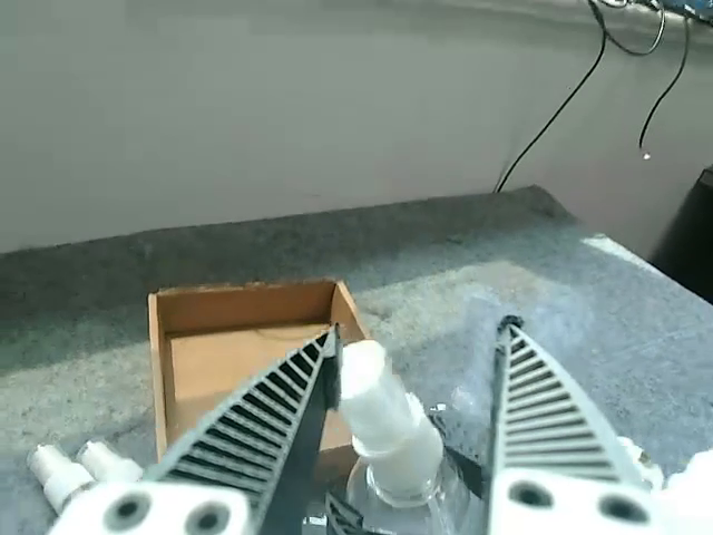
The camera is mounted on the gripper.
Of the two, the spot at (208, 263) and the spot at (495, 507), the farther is the spot at (208, 263).
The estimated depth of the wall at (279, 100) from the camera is 491 millimeters.
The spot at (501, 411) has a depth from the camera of 98 millimeters.
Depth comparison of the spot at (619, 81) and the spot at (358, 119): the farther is the spot at (619, 81).
